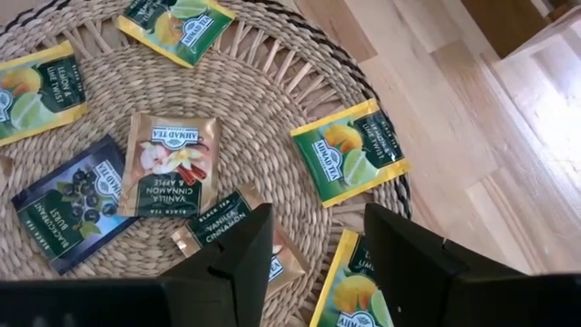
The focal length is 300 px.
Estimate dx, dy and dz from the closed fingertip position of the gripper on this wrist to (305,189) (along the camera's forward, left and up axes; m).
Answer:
(0.110, 0.002, 0.001)

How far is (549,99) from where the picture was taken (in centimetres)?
26.3

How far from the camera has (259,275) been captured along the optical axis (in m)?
0.08

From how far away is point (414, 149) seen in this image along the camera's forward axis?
0.24 metres

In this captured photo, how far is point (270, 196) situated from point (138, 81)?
135 mm

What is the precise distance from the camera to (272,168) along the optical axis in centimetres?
22.1

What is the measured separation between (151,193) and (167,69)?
9.9 cm

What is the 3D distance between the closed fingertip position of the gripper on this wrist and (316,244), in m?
0.11

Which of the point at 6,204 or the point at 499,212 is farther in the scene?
the point at 499,212

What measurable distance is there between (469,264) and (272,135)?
17.9 cm

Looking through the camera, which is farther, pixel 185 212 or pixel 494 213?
pixel 494 213

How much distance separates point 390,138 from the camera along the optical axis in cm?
23.0

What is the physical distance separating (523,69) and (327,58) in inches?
7.22

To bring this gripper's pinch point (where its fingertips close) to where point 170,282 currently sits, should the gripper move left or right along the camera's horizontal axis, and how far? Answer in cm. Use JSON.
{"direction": "left", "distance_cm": 2.5}

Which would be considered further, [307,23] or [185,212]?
[307,23]

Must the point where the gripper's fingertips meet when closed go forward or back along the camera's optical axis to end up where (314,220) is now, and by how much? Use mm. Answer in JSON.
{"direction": "forward", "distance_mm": 105}

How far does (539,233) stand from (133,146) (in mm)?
316

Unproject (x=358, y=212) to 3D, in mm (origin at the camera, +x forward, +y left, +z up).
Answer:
(220, -48, -35)

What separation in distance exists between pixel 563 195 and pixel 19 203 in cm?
40.7

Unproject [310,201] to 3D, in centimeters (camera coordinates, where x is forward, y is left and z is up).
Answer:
(21.7, -1.2, -2.6)

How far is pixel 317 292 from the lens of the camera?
0.671 ft

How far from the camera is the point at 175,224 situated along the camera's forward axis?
20.5 centimetres

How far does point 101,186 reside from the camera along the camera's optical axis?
20.0cm

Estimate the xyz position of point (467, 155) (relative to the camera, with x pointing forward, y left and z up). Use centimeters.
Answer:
(24.3, -14.3, 0.8)

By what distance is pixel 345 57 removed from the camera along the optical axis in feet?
0.81
